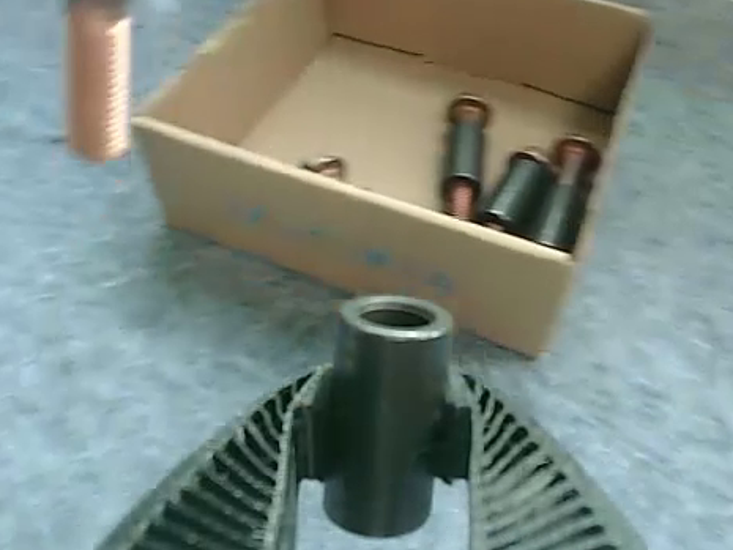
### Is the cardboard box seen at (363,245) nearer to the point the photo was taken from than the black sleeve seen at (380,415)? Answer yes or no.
No.

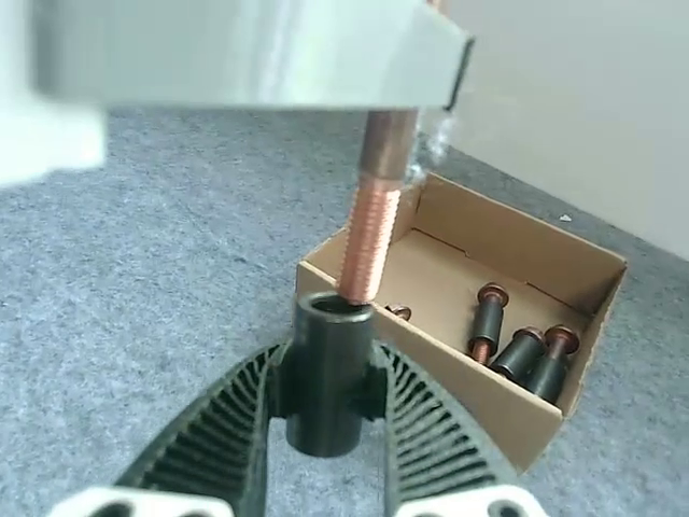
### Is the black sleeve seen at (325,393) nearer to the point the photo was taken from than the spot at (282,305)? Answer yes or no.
Yes.

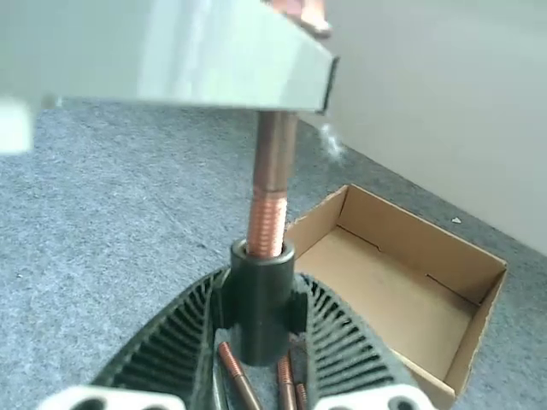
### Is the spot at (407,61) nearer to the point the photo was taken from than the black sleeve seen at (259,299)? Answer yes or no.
No.

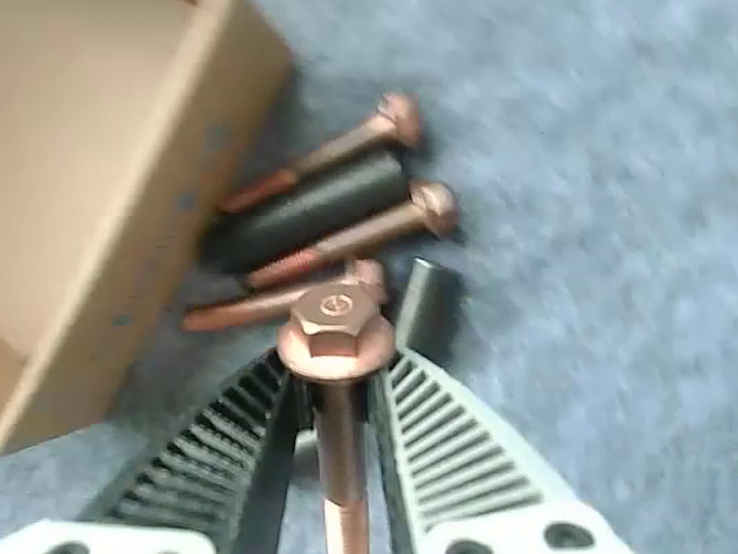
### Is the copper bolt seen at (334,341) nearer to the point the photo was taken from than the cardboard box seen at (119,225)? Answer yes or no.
Yes.

